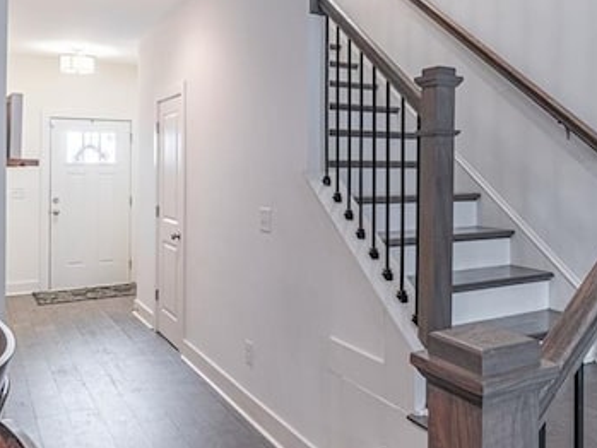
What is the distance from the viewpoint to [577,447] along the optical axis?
1.00 m

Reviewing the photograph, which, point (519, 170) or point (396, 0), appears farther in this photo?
point (396, 0)

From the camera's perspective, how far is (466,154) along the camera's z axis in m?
3.48

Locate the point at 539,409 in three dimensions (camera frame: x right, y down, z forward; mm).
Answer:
(364, 279, 913)

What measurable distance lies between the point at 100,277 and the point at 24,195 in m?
1.28

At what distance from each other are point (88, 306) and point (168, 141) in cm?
235

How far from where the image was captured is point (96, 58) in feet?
23.5

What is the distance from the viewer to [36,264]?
7403 mm

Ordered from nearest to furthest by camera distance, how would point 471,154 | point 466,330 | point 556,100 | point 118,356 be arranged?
1. point 466,330
2. point 556,100
3. point 471,154
4. point 118,356

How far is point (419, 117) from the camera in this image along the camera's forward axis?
2174 millimetres

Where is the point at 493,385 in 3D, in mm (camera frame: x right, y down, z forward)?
(270, 223, 841)

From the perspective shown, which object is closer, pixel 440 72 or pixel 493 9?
pixel 440 72

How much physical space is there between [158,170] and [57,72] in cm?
263

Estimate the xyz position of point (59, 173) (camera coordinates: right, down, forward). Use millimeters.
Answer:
(-2750, -588, 7388)

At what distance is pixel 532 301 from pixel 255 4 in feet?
7.28

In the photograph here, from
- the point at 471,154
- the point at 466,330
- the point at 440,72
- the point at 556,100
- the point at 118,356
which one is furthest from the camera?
the point at 118,356

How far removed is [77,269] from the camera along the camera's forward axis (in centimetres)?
757

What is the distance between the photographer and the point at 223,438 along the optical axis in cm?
336

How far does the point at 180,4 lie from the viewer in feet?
15.5

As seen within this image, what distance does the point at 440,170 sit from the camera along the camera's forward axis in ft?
6.90

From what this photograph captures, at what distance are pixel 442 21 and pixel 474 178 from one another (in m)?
0.91

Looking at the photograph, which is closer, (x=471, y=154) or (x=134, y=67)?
(x=471, y=154)

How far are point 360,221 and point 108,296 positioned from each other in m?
5.11
